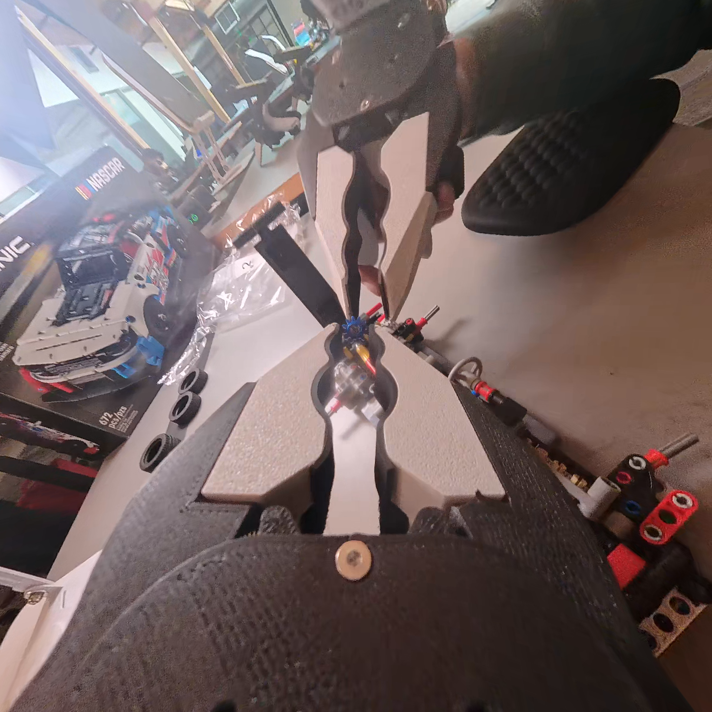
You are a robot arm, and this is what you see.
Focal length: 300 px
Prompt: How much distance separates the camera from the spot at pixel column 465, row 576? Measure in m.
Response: 0.048 m

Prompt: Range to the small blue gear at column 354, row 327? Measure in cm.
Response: 15.9 cm

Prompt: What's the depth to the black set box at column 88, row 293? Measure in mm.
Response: 425 mm

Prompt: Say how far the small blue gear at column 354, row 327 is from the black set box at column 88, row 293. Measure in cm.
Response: 47.0 cm

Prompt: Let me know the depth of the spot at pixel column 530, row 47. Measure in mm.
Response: 183 mm

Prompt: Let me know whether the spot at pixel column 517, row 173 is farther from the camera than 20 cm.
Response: yes

